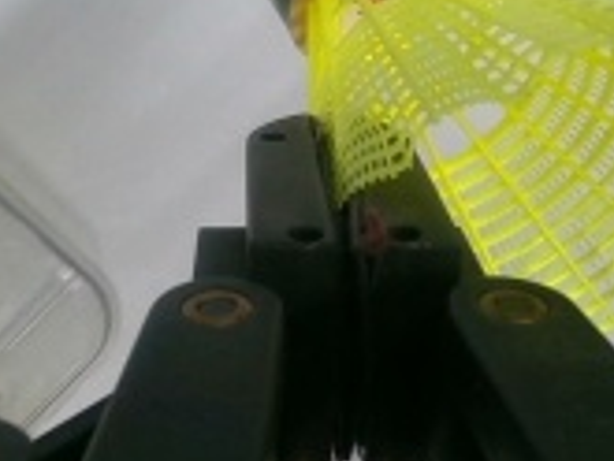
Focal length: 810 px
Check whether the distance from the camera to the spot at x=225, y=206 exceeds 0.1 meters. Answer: Yes.
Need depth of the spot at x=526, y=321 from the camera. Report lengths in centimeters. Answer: 7.7
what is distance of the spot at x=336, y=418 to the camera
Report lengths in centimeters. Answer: 9.0
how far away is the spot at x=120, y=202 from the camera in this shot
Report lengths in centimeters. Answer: 20.0
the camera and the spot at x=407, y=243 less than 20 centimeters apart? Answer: Yes.
